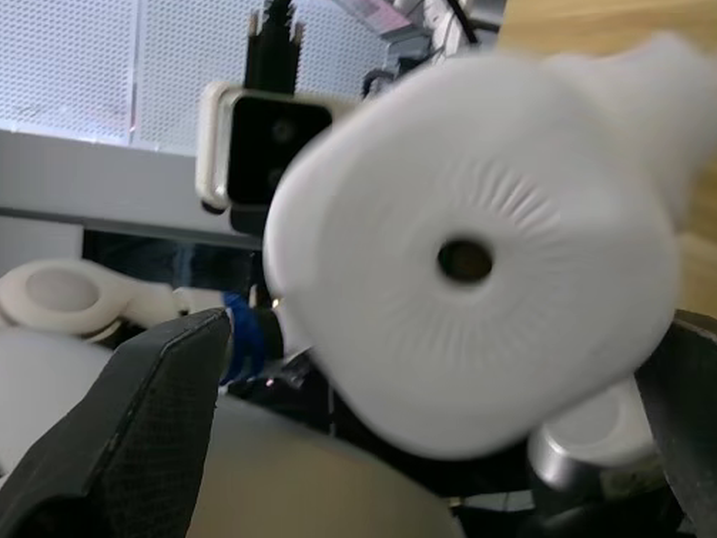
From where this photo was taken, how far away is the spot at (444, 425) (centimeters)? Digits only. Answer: 8.9
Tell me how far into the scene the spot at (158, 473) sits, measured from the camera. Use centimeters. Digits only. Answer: 7.2
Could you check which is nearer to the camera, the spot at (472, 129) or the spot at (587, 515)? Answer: spot at (472, 129)
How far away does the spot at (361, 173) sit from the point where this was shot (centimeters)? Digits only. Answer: 8.3
